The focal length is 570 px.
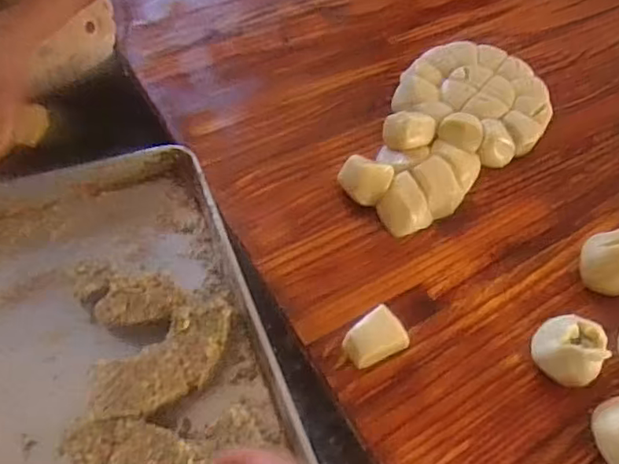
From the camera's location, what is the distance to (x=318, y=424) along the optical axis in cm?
63.8

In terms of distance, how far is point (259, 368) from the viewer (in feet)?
2.12

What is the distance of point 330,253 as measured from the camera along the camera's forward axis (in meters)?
0.70

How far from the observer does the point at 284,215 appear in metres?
0.73

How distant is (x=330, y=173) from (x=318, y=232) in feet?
0.33

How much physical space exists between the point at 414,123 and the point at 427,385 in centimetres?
34.0

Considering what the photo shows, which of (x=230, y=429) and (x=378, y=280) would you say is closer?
(x=230, y=429)

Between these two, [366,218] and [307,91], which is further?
[307,91]

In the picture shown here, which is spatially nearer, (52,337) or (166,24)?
(52,337)

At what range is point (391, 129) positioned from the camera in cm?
78.0

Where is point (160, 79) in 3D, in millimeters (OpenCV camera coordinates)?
(-219, -225, 852)

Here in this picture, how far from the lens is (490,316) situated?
66.8 centimetres

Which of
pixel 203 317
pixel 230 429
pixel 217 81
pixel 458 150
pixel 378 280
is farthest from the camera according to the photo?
pixel 217 81

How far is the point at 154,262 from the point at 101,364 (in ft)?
0.55

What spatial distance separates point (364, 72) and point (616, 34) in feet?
1.67

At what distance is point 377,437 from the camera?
57.8 cm

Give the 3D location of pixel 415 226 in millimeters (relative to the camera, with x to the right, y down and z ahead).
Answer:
(136, -7, 725)

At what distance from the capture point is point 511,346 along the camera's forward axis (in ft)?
2.13

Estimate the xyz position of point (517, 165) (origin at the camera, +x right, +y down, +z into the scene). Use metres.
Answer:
(0.302, -0.097, 0.813)

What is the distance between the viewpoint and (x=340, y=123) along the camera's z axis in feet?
2.72

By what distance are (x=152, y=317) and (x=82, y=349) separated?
97mm

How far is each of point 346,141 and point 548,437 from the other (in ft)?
1.50

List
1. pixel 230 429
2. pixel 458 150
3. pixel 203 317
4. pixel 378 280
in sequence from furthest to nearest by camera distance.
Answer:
pixel 458 150 > pixel 378 280 > pixel 203 317 > pixel 230 429
